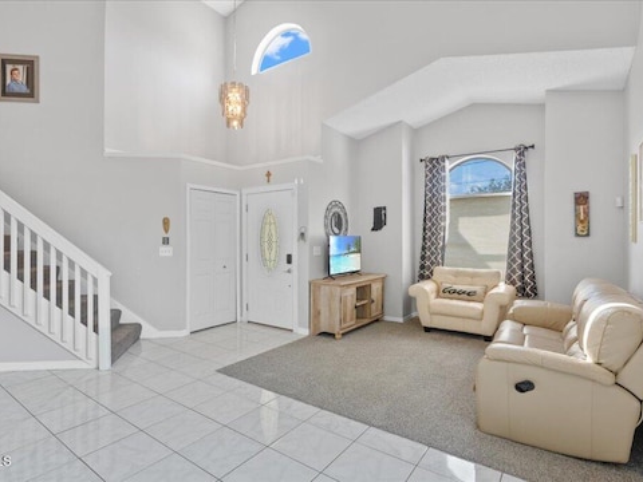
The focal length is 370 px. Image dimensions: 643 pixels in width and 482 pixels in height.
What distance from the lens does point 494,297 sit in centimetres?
475

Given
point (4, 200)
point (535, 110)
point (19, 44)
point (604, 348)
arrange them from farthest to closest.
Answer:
1. point (535, 110)
2. point (19, 44)
3. point (4, 200)
4. point (604, 348)

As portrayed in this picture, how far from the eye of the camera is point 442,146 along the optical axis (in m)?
5.99

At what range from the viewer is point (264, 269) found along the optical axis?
5.29 m

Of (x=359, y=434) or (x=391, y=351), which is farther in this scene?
(x=391, y=351)

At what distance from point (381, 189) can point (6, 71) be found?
204 inches

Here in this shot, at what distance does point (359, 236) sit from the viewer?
19.4 feet

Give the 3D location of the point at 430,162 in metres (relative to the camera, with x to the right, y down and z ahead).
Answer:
(1.68, -1.23, 5.97)

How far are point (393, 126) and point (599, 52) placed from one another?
2592 millimetres

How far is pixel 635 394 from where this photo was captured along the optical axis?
2.24 meters

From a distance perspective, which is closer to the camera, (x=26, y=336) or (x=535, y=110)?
(x=26, y=336)

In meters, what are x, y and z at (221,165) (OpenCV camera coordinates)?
(-1.46, -1.09, 5.25)

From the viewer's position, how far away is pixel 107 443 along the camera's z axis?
222 cm

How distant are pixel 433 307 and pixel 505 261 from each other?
4.57ft

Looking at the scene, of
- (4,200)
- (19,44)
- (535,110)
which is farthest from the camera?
(535,110)

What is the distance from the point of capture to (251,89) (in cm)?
622

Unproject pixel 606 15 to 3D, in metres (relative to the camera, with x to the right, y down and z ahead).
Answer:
(2.57, -2.06, 3.62)

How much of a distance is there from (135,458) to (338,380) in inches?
70.0

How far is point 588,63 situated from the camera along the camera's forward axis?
13.0 ft

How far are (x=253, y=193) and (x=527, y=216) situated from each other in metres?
3.81

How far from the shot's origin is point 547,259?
15.7 ft

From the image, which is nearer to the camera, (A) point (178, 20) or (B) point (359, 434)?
(B) point (359, 434)

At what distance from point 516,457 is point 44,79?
5948mm
